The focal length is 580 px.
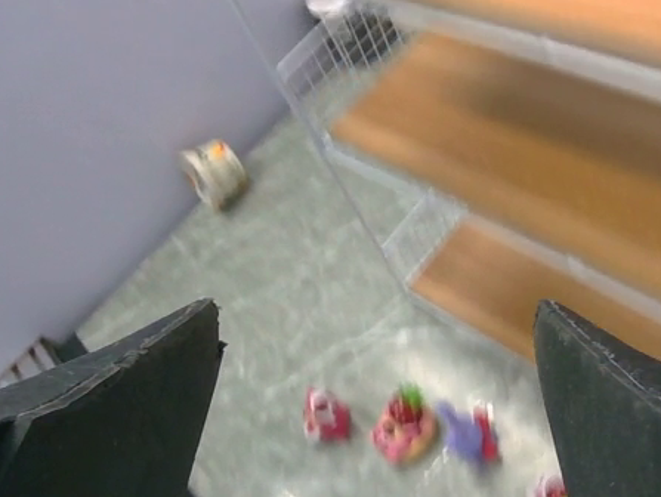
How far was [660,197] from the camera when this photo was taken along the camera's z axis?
1.010ft

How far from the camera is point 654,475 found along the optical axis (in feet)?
0.248

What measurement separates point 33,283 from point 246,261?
276 millimetres

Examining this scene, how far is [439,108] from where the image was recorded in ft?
1.366

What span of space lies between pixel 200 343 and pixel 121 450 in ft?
0.128

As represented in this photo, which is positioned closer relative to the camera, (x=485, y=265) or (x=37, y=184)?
(x=485, y=265)

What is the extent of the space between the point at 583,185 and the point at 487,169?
2.46 inches

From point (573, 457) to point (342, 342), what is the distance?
0.536 meters

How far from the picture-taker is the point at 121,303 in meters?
0.818

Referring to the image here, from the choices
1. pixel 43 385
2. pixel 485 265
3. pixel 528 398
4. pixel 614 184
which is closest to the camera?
pixel 43 385

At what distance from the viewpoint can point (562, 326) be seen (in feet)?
0.392

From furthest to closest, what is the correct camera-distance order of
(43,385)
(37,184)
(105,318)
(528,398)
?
(105,318), (37,184), (528,398), (43,385)

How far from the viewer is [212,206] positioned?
0.834 m

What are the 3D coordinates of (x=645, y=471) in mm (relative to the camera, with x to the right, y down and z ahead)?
(45, 32, 78)

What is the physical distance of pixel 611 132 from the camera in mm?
344

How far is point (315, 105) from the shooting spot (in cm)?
87.4

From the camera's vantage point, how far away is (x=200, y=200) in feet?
2.910

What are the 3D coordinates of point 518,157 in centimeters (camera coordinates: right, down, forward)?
(12.1, -5.9, 36.4)

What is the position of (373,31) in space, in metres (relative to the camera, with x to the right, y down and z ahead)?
(0.065, -0.325, 0.864)

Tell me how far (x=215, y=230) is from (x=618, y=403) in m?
0.762

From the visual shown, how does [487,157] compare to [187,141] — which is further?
[187,141]

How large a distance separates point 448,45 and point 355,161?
0.121 meters
